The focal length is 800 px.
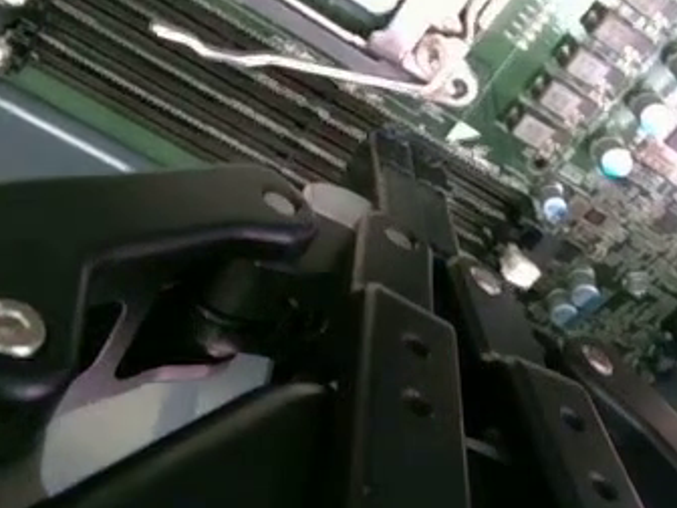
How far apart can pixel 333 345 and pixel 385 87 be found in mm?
120

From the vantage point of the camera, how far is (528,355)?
0.11 metres

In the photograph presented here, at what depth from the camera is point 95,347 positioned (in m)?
0.09

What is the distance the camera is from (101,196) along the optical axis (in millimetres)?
94

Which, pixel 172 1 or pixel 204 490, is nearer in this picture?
pixel 204 490

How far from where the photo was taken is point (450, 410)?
0.08 metres

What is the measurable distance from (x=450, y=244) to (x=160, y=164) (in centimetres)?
11.6

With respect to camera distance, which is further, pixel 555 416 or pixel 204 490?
pixel 555 416

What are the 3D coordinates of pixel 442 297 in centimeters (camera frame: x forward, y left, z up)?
(12.0, -1.5, -0.6)

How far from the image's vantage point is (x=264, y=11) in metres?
0.20

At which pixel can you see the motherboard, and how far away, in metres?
(659,19), 0.193 metres

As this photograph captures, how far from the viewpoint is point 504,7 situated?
194mm

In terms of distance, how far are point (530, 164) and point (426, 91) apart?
3.8cm

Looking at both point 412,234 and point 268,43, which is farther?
point 268,43

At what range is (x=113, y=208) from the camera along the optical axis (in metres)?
0.09

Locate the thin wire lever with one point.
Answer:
(275,61)

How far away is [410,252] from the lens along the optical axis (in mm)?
117

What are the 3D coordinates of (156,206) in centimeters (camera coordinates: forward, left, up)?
(9.7, 2.2, 0.6)

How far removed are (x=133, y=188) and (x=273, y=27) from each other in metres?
0.11
